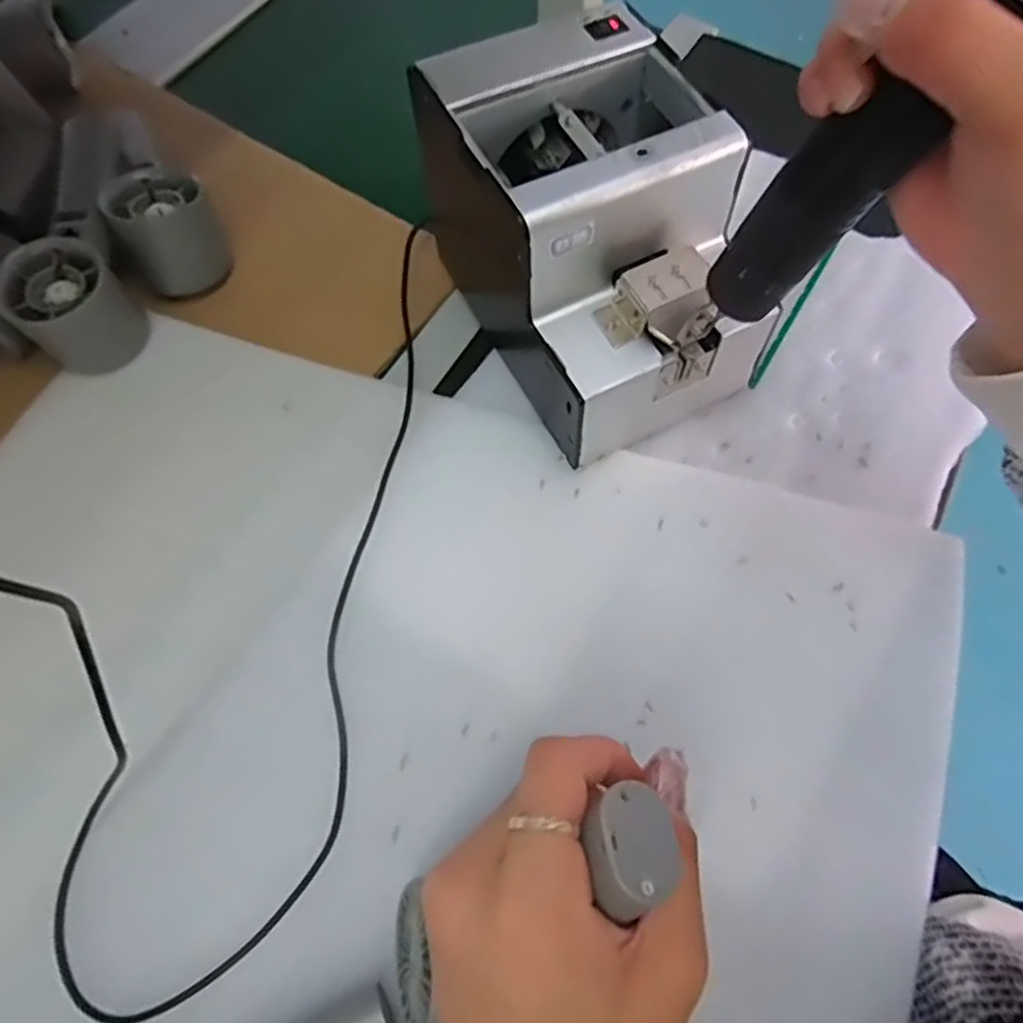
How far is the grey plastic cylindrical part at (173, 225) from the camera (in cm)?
45.5
